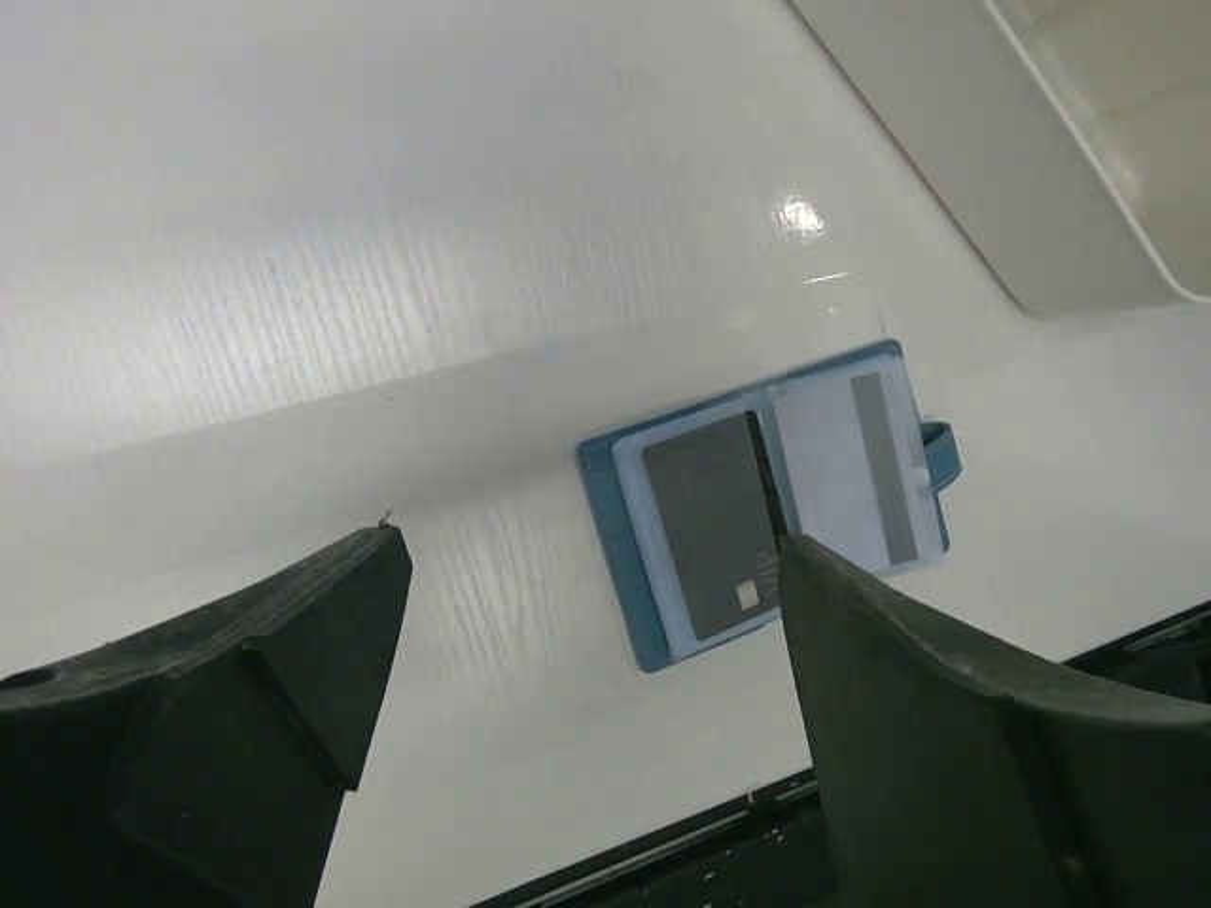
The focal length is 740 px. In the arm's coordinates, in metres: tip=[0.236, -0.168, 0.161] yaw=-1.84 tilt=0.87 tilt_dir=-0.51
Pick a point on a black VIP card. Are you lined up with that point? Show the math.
Black VIP card: at (708, 473)
Where the gripper would land if it went straight down: (503, 482)
Error right in the image ≈ 0.083 m
Error up in the image ≈ 0.003 m
Image right, in the arm's axes = (cos(yaw), sin(yaw)) = (cos(-1.84), sin(-1.84)) = (-0.266, -0.964)
Image up, in the arm's axes = (-sin(yaw), cos(yaw)) = (0.964, -0.266)
Move = error right × image right + error up × image up = 0.083 × (-0.266, -0.964) + 0.003 × (0.964, -0.266) = (-0.019, -0.081) m
Goal = tip + move = (0.236, -0.168) + (-0.019, -0.081) = (0.217, -0.249) m
Length of the move = √((-0.019)² + (-0.081)²) = 0.083 m
Lined up (within 0.02 m)? 0.083 ≥ 0.02, so no
